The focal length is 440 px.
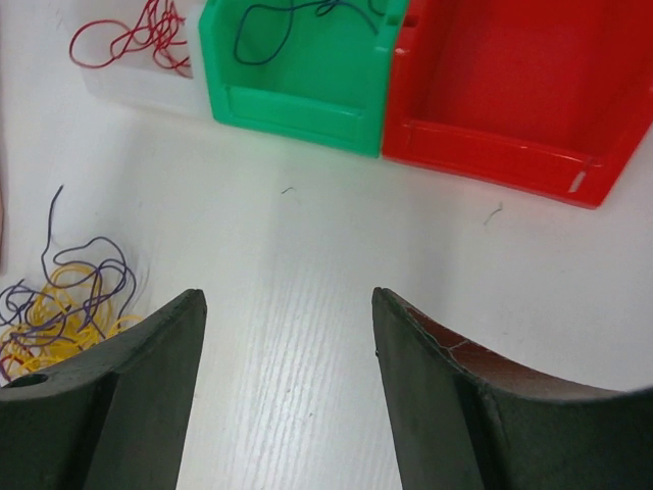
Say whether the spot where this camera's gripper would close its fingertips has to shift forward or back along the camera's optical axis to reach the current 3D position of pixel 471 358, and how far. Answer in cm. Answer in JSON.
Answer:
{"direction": "back", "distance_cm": 6.0}

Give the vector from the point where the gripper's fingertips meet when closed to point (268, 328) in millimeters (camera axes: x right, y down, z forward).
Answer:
(-26, 40, 151)

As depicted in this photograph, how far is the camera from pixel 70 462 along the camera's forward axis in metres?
0.058

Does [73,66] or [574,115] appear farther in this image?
[73,66]

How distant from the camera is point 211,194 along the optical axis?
12.92 inches

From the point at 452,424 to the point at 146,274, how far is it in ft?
0.982

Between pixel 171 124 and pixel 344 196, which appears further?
pixel 171 124

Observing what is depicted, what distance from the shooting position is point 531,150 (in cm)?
23.5

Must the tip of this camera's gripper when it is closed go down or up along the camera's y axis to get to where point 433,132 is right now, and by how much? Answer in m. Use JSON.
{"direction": "up", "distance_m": 0.079}

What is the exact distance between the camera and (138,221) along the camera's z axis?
340 millimetres

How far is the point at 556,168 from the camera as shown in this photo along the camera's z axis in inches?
9.33

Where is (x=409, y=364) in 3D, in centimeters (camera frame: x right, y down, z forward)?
(1.9, 2.8, 10.4)

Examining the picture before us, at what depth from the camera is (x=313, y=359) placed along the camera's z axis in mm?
289

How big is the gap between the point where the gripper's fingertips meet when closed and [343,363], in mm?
150

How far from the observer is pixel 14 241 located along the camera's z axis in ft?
1.203

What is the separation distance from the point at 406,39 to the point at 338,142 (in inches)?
2.88

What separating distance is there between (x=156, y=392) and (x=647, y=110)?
228 millimetres

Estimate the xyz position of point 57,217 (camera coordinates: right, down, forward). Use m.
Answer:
(-0.231, -0.023, 0.360)

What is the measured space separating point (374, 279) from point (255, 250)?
0.087 m

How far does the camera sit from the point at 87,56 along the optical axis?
0.383m

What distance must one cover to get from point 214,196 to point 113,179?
97 millimetres

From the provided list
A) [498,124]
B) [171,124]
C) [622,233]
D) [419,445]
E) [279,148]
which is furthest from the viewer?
[171,124]

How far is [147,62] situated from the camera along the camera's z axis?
1.180 feet

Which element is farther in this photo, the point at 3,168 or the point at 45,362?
the point at 3,168

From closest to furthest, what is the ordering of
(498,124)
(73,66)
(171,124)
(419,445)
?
1. (419,445)
2. (498,124)
3. (171,124)
4. (73,66)

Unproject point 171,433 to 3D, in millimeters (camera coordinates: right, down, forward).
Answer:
(-38, 46, 105)

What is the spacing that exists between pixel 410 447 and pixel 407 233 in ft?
0.645
